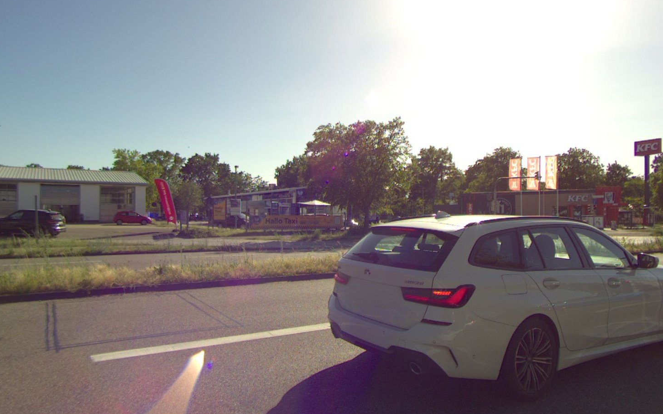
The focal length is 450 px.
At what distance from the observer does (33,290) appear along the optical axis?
23.1 ft

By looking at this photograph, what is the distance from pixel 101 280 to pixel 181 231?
2283 cm

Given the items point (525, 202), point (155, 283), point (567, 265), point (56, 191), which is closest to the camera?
point (567, 265)

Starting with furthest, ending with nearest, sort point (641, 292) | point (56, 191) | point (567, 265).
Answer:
point (56, 191) > point (641, 292) > point (567, 265)

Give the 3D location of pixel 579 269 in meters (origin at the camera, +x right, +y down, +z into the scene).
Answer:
(2.25, 0.55, 4.23)

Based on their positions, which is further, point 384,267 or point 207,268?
point 207,268

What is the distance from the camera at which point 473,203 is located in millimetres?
79127

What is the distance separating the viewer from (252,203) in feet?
178

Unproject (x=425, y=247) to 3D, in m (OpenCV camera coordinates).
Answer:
(0.74, 0.31, 3.61)

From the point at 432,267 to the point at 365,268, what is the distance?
62cm

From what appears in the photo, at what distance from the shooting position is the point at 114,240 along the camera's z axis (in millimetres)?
22748

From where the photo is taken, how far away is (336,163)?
30975mm

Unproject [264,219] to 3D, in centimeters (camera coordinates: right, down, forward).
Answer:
(-514, 96, 3427)

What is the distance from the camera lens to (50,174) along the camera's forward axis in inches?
1924

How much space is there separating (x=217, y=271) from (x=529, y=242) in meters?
6.44

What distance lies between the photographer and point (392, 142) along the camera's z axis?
33.9 meters

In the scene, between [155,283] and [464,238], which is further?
[155,283]

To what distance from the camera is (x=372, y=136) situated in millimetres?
34814

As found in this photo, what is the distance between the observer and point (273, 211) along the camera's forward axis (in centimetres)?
3464

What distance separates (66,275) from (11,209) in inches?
1934

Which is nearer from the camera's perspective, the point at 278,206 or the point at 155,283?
the point at 155,283

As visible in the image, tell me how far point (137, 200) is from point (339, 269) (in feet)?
179

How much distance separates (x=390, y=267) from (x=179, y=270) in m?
6.12
